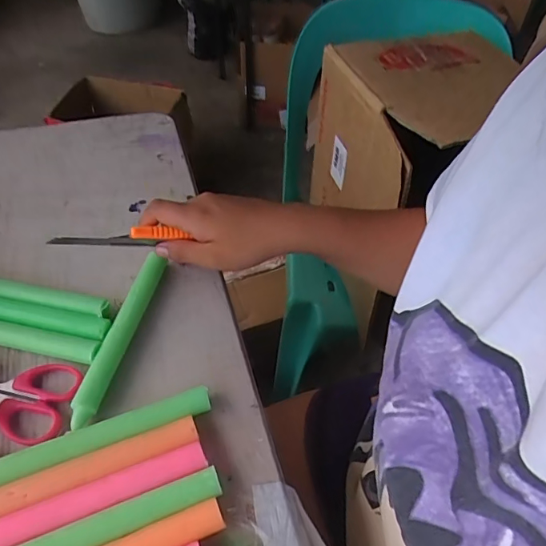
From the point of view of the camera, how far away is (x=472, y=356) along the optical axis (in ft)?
0.795

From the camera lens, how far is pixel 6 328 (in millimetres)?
379

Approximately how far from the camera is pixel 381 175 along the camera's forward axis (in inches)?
24.30

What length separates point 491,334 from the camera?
234mm

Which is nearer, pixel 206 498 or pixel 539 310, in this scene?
pixel 539 310

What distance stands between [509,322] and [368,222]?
0.212m

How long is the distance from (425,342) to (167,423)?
0.618 feet

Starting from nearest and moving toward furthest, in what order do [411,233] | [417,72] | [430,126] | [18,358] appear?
[18,358] → [411,233] → [430,126] → [417,72]

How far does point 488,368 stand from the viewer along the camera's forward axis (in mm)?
236

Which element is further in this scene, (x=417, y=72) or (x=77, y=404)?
(x=417, y=72)

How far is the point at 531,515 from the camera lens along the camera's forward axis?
8.25 inches

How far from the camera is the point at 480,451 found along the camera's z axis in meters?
0.238

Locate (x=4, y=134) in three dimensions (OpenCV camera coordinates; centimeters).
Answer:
(-31.8, -16.4, 55.5)

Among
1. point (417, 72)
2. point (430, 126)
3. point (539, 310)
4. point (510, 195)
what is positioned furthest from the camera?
point (417, 72)

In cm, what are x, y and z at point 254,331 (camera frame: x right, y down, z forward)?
(-4.1, 13.3, 105.7)

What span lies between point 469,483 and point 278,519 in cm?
12.9

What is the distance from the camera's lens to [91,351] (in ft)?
1.198

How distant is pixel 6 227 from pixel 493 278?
443mm

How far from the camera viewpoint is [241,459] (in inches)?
13.18

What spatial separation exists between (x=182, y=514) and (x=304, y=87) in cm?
87.3

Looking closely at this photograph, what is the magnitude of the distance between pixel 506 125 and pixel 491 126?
10 millimetres

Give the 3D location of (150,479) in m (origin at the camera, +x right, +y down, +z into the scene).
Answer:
(-0.081, 0.137, 0.310)
